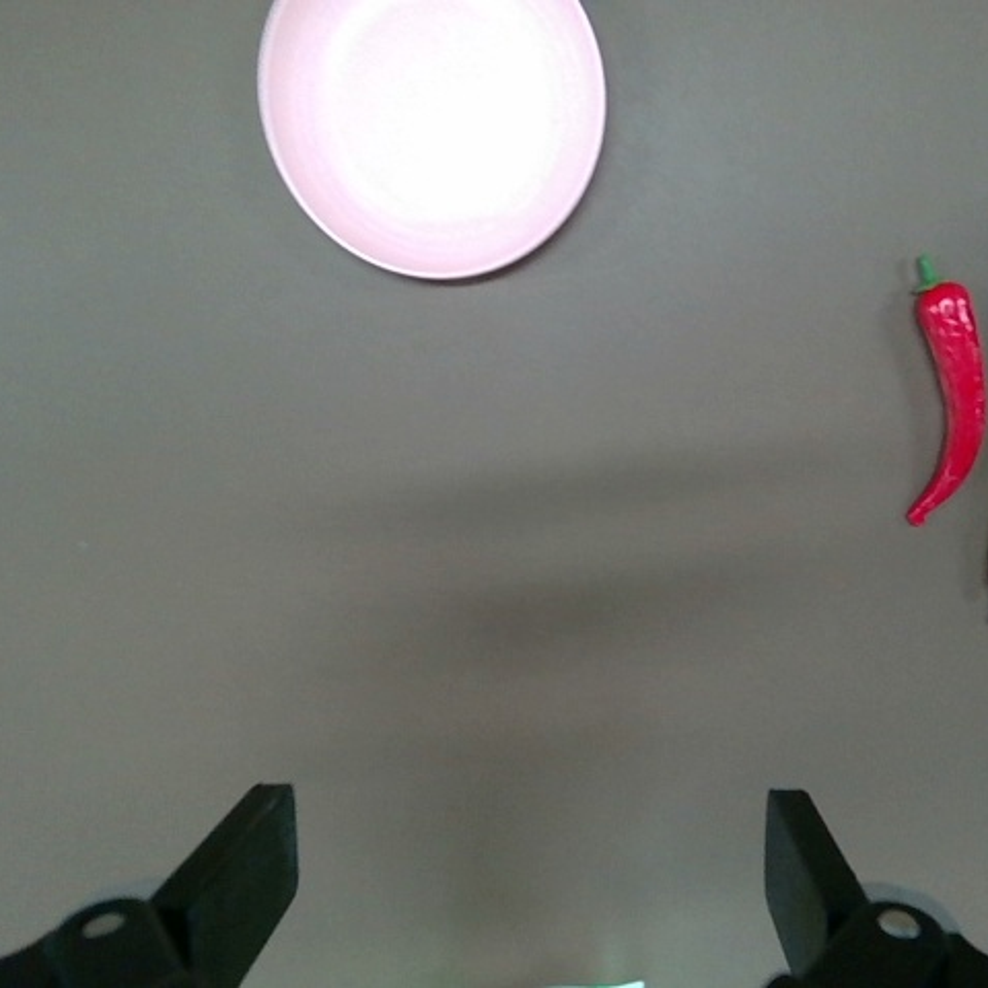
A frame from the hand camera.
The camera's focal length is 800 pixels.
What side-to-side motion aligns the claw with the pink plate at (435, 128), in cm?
left by 8.0 cm
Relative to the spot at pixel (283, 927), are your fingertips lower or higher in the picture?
higher
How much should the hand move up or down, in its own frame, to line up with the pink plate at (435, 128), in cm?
up by 25.8 cm
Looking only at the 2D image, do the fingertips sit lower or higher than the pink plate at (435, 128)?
lower
